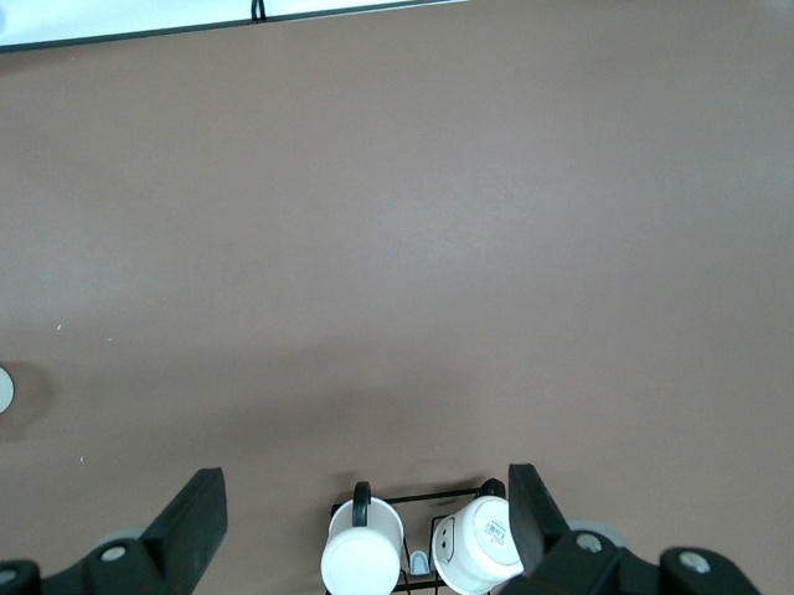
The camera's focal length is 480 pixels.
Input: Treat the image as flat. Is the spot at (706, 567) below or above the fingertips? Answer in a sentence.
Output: In the image, the spot at (706, 567) is below the fingertips.
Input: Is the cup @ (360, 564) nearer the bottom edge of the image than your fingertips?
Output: Yes.
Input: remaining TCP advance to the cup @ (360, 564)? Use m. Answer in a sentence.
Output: Measured along the approach axis, the fingertips are short of the cup @ (360, 564) by 0.316 meters.
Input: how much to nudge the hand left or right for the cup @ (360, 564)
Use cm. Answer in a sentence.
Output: The side offset from the fingertips to the cup @ (360, 564) works out to 2.9 centimeters left.
